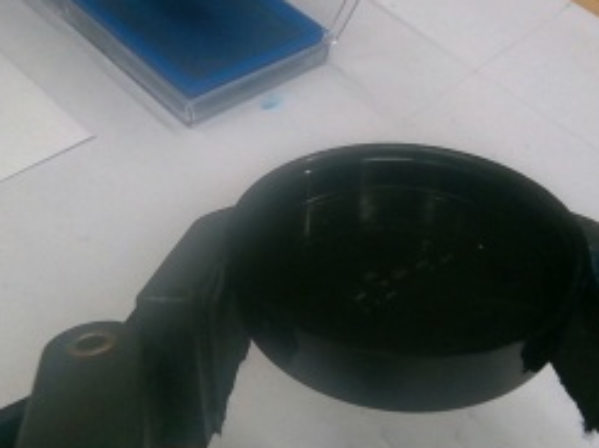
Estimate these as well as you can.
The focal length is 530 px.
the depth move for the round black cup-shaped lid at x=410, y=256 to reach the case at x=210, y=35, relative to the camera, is farther
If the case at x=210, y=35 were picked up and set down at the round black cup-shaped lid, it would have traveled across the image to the right.
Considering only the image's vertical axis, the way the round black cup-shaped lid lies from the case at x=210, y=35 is down.
